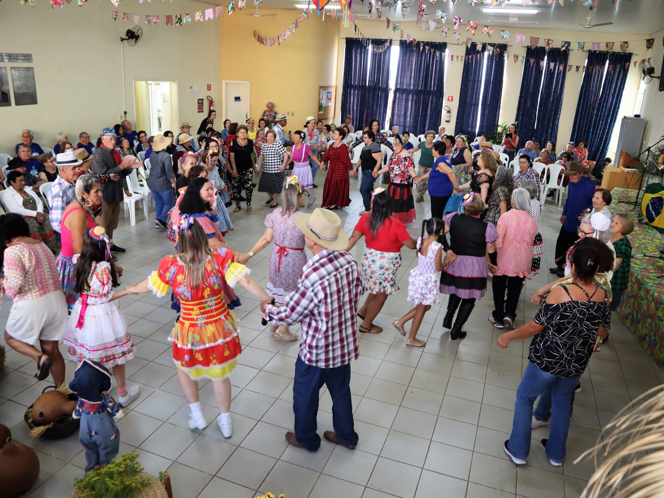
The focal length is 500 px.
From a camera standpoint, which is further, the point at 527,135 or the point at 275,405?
the point at 527,135

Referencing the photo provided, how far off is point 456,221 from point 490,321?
1.52m

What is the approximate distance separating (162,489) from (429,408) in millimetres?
2092

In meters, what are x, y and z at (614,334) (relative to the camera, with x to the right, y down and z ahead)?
(3.06, 0.93, 5.38)

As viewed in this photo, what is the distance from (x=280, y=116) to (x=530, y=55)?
8.04m

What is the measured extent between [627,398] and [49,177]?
7.66 m

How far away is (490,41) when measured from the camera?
1539 centimetres

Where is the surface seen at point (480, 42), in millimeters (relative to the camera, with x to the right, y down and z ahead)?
(4630, -6428, 15500)

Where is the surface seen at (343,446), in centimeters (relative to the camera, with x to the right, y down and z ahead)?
(8, 137, 347)

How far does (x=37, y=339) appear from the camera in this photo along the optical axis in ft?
11.9

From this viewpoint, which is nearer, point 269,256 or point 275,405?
point 275,405

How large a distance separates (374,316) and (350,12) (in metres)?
7.61

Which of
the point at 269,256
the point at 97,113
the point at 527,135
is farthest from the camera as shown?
the point at 527,135

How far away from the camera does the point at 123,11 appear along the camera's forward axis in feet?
33.6

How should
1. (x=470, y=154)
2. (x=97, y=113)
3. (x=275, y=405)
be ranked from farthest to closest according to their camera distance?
(x=97, y=113)
(x=470, y=154)
(x=275, y=405)

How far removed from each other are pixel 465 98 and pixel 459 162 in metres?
8.61

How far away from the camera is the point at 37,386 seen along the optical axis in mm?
3960

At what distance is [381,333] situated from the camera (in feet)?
16.7

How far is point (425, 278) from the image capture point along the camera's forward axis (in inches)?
177

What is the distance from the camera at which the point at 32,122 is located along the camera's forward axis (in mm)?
8792

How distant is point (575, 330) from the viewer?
297 cm

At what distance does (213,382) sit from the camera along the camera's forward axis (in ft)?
11.0

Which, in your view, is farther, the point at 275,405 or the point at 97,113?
the point at 97,113
